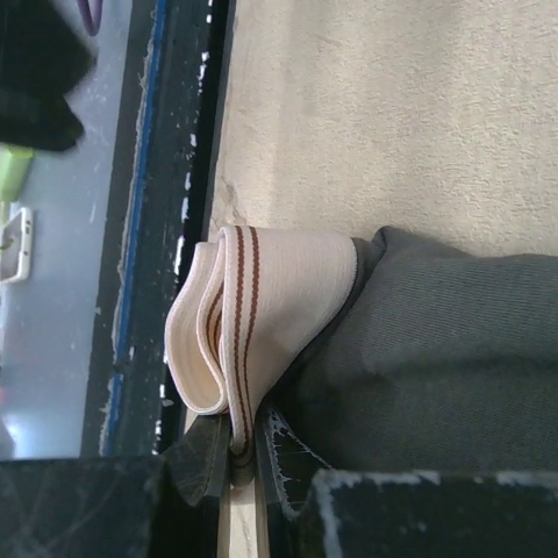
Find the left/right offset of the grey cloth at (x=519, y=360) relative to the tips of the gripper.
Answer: right 5.5 centimeters
